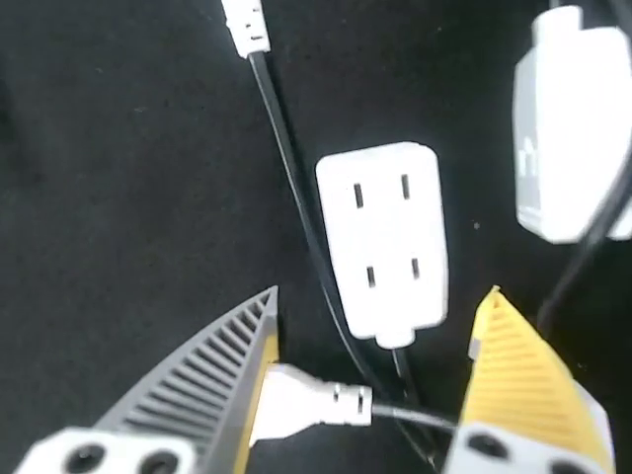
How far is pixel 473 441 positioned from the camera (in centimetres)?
7.0

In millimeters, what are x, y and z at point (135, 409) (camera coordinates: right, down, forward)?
(-31, 33, 83)

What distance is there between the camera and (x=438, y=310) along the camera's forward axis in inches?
4.88

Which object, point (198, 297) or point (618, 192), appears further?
point (198, 297)

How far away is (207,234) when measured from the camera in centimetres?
14.1

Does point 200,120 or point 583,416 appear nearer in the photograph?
point 583,416

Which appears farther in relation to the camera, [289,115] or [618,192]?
[289,115]

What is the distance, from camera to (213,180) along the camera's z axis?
140mm

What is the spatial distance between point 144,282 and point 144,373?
0.030m

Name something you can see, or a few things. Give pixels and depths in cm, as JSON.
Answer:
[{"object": "white two-socket outlet", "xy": [385, 238], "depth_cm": 12.1}, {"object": "small white plug", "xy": [297, 405], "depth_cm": 13.2}]

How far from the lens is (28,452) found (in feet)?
0.489

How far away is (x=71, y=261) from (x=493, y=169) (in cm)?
13.4

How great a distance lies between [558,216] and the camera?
0.368 ft

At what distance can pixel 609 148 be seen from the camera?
107 mm

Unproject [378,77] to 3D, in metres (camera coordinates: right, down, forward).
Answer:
(0.022, -0.046, 0.136)

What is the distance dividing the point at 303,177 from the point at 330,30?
4.5 centimetres

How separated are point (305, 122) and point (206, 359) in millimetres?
76

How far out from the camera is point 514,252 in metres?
0.139
